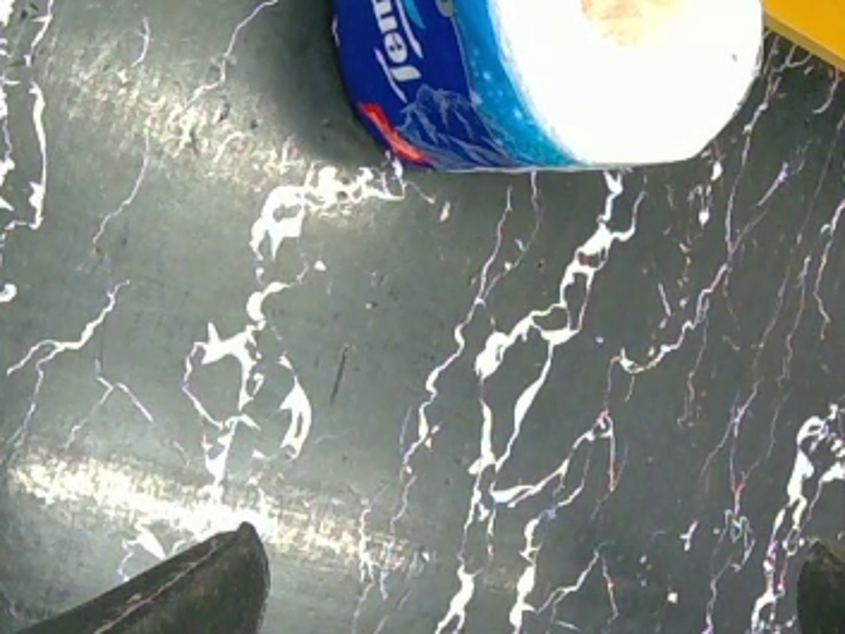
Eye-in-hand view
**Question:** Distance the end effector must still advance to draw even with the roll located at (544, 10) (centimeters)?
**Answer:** The roll located at (544, 10) is 17.3cm ahead.

